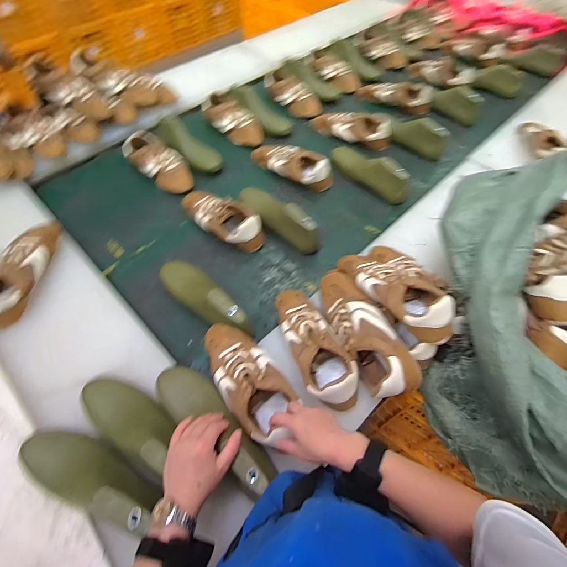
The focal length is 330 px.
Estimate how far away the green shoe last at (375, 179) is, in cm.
95.8
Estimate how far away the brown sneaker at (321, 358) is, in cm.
63.6
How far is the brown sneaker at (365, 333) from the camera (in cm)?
63.5
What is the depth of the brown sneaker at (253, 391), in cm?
60.4
